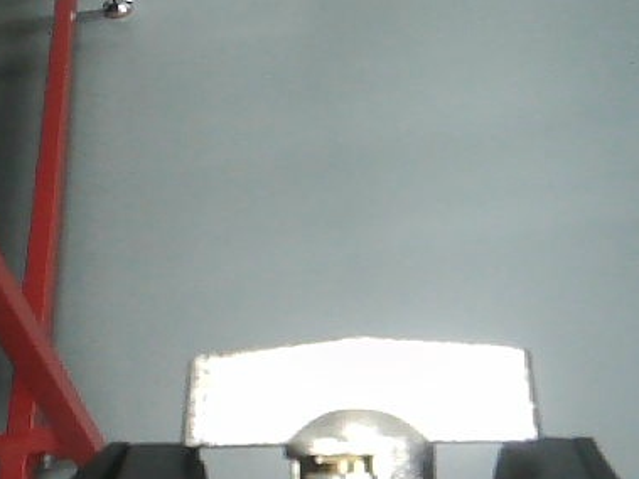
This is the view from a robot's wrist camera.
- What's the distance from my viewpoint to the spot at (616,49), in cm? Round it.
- 195 centimetres
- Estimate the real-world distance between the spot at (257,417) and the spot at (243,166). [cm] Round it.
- 159 centimetres
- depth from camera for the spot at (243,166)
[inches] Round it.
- 69 inches
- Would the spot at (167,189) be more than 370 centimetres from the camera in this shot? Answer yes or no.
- no
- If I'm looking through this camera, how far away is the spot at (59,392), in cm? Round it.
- 108 centimetres
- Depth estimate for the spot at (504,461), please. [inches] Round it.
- 5 inches
